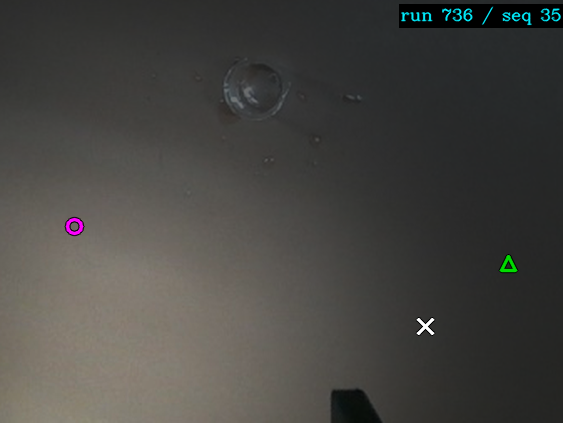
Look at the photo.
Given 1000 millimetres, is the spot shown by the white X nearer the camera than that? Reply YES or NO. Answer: YES
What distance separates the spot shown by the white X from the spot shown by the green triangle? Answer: 90 millimetres
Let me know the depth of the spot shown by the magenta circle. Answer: 617 millimetres
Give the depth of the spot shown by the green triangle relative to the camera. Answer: 588 millimetres
